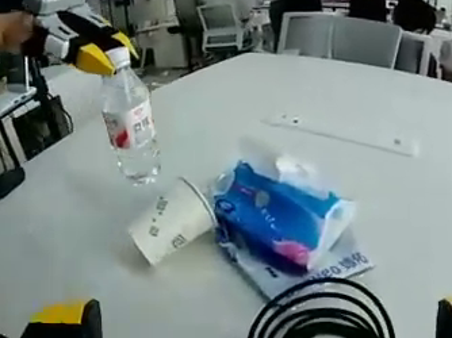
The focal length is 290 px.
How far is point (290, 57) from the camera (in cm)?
108.7
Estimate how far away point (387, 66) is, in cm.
98.1
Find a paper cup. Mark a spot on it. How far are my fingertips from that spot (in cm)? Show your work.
Where the fingertips would meet: at (284, 294), depth ≈ 12.8 cm
Paper cup: at (179, 215), depth ≈ 27.5 cm
Ahead = object depth − fingertip depth = 27.5 − 12.8 = 14.7 cm
Right of the fingertips ≈ -9.2 cm
Down from the fingertips ≈ -1.8 cm
Straight-line distance = √(ahead² + right² + down²) = √(14.7² + (-9.2)² + (-1.8)²) = 17.4 cm
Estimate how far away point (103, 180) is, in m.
0.436
